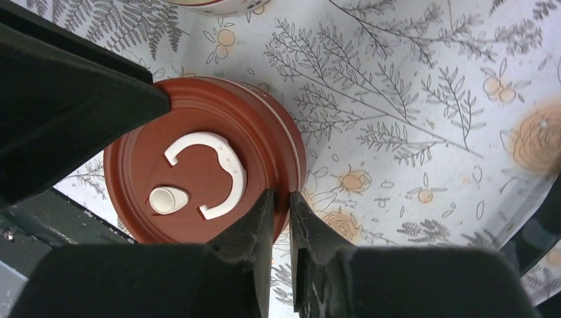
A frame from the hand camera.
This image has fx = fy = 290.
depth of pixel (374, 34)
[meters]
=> Approximately 0.174 meters.
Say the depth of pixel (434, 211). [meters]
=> Approximately 0.191 meters.
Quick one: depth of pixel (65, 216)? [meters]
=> Approximately 0.275 meters.
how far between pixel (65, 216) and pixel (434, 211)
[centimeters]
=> Approximately 32.5 centimeters.
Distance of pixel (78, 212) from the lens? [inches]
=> Approximately 10.6 inches.
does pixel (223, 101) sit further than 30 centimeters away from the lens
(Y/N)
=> N.
